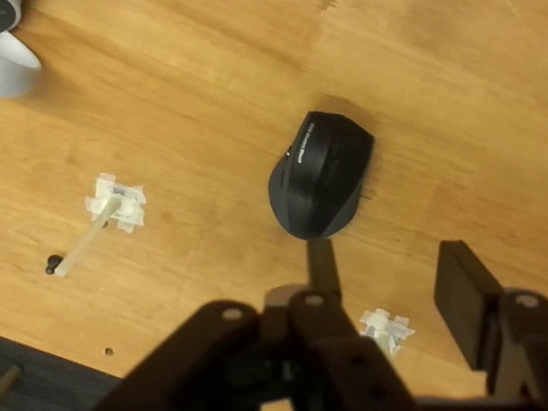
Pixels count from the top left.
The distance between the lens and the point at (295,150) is 39.9 centimetres.
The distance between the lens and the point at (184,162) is 43.5 centimetres.
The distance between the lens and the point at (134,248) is 46.8 centimetres.
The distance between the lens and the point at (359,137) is 40.1 centimetres.
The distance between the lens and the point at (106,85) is 41.7 centimetres.
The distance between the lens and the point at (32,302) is 49.7 centimetres.
